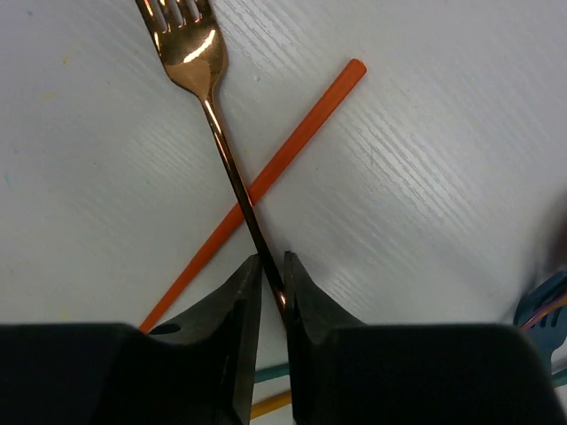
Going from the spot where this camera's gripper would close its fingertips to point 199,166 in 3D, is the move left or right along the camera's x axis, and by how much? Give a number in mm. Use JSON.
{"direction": "left", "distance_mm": 29}

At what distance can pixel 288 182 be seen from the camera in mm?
141

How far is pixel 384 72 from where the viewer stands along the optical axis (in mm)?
127

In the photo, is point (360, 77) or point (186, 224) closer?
point (360, 77)

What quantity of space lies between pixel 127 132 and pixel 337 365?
0.133 m

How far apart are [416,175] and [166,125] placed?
0.330 feet

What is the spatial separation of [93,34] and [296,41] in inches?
2.91

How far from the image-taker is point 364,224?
14.6cm

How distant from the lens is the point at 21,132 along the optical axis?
0.452ft

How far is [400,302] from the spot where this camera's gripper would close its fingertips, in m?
0.061

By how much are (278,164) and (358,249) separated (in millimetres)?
50

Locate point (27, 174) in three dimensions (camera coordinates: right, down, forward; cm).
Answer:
(-10.7, -1.7, 14.3)

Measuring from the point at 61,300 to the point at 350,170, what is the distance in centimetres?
14.5

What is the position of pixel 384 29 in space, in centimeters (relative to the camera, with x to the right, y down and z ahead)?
(3.5, -6.6, 12.3)

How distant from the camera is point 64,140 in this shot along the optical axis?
13.8 centimetres

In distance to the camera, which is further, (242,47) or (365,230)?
(365,230)

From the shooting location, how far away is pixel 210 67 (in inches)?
4.90

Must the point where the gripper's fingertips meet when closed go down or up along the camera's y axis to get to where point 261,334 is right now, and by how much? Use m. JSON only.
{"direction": "down", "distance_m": 0.037}

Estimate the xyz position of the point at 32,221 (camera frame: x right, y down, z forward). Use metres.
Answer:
(-0.110, 0.003, 0.150)

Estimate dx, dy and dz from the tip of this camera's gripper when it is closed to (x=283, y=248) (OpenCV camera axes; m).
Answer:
(0.005, -0.005, 0.001)

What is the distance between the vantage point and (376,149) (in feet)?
0.446

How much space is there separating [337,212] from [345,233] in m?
0.010

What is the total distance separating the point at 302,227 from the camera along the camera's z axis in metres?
0.147

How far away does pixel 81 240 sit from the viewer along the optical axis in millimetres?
152
